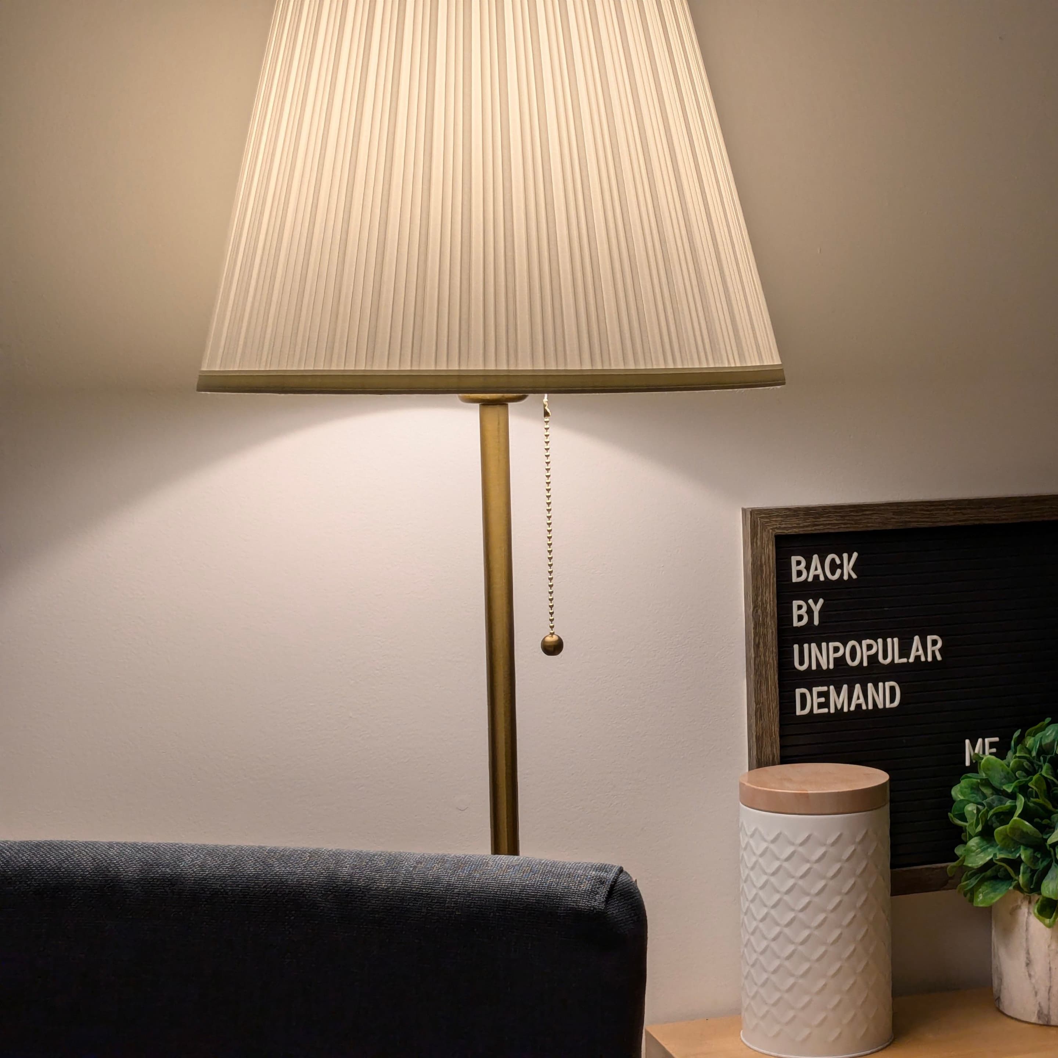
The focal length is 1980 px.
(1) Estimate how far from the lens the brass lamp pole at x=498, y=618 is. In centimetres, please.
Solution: Approximately 116.8 centimetres.
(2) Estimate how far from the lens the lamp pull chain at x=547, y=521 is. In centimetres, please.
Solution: Approximately 132.6 centimetres.
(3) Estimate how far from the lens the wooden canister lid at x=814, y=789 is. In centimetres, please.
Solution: Approximately 130.7 centimetres.
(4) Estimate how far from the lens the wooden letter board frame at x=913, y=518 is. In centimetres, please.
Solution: Approximately 141.4 centimetres.
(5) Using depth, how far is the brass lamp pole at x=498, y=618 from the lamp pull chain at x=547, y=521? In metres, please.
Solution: It comes to 0.169 metres.
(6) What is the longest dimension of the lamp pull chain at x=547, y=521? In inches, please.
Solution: I'd guess 6.5 inches.
